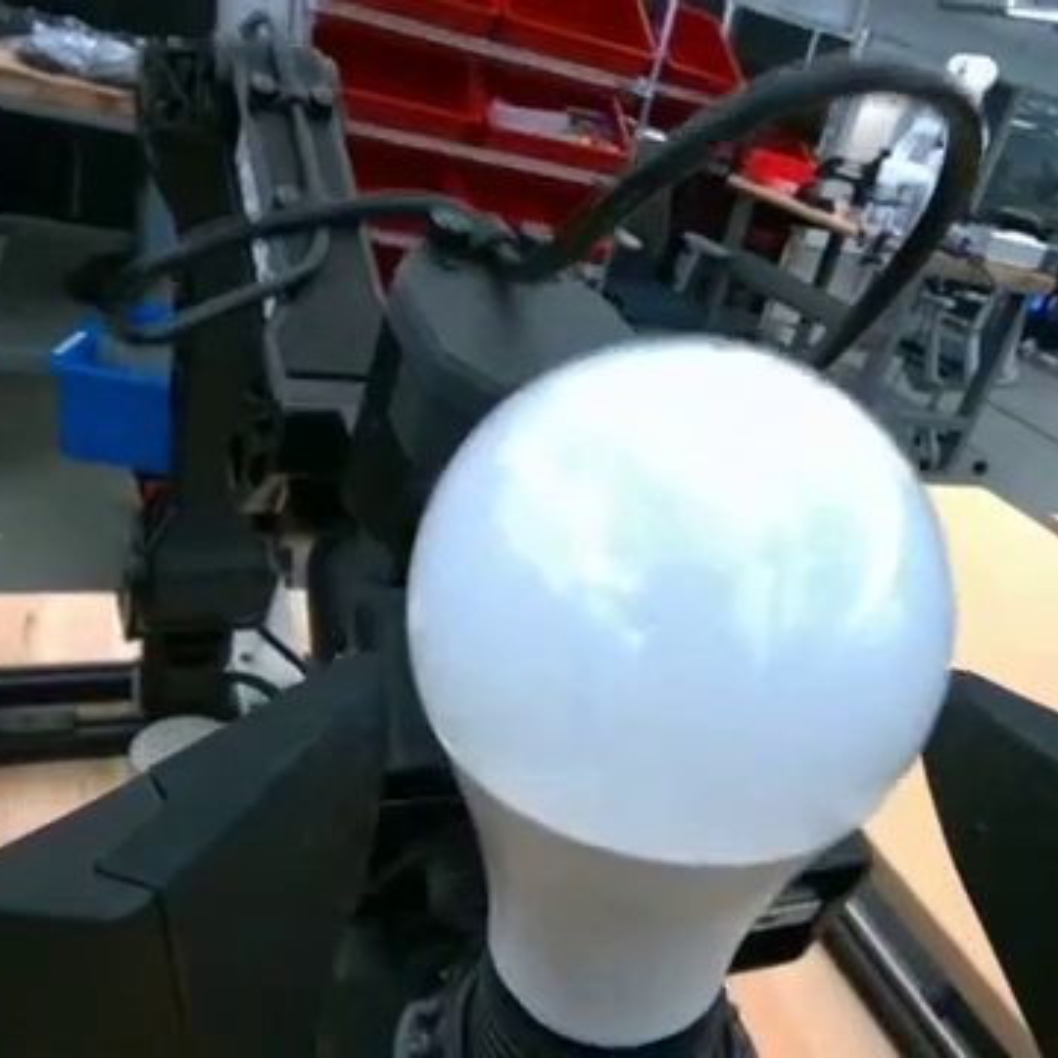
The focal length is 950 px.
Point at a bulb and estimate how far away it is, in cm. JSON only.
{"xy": [680, 589], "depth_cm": 8.2}
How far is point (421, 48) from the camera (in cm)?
299.4
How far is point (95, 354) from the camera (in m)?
1.911
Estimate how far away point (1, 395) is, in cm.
265.1
